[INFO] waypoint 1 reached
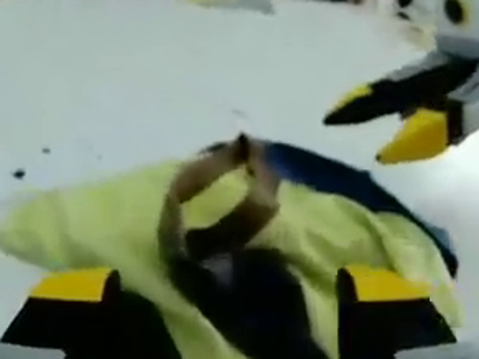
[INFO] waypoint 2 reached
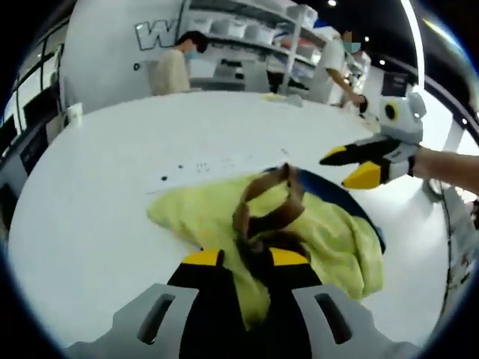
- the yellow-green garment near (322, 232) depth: 13.1 cm
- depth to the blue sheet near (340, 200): 18.7 cm
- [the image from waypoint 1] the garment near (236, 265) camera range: 17.0 cm
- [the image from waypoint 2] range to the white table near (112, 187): 18.2 cm
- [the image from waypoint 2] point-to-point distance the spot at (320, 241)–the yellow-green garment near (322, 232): 0.9 cm
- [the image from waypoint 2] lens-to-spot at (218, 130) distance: 35.4 cm
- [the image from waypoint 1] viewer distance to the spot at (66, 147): 26.5 cm
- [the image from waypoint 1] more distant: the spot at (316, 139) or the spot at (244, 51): The spot at (244, 51)
